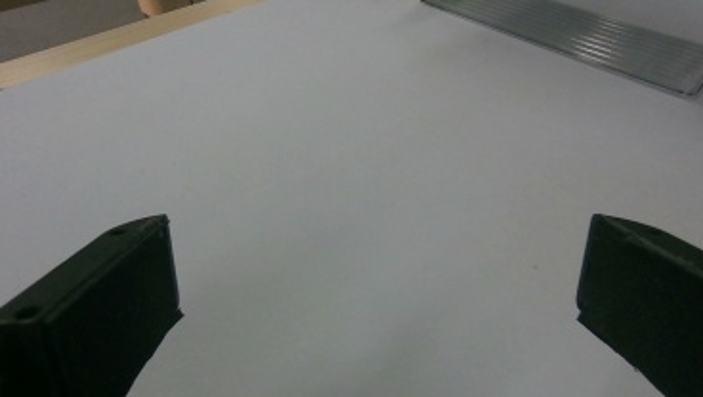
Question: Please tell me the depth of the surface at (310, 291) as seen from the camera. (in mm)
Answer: Roughly 193 mm.

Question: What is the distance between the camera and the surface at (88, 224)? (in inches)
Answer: Roughly 8.6 in.

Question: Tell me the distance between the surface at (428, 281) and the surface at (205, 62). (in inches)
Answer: Roughly 10.2 in.

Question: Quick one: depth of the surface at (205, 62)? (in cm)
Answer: Roughly 33.7 cm.

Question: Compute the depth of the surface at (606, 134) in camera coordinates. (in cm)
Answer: Roughly 27.7 cm.

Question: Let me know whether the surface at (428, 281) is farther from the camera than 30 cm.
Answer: No.

